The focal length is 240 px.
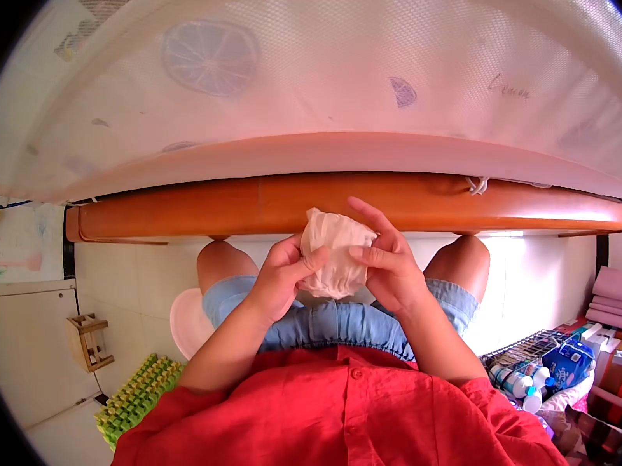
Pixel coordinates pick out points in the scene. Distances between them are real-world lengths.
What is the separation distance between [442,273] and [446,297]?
6.0cm

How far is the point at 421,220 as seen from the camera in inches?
13.70

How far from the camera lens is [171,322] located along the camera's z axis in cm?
75.7

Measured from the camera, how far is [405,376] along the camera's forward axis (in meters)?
0.204

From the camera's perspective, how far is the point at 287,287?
0.798 ft

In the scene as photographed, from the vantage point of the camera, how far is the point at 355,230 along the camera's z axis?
0.848 ft

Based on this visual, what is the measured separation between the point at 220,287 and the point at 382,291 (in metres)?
0.369

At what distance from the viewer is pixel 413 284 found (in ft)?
0.760

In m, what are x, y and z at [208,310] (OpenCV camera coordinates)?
(-0.238, 0.176, 0.492)

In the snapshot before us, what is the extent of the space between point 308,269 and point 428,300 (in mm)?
141

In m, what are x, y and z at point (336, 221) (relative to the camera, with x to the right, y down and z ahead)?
(0.028, -0.013, 0.258)

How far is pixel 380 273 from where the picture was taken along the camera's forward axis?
0.284 metres

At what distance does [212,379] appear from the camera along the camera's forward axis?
233mm

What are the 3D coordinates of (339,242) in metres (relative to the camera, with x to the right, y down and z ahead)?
(0.031, 0.010, 0.254)

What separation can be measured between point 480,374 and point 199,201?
20.20 inches

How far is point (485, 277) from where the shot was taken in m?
0.437
